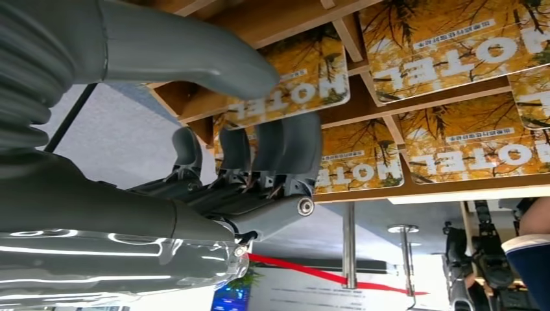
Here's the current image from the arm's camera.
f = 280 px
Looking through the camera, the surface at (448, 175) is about five inches away.
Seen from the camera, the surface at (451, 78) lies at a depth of four inches.
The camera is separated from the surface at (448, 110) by five inches.
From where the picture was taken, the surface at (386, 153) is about six inches away.
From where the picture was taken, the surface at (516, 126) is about five inches away.
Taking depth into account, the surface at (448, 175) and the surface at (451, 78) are two inches apart.
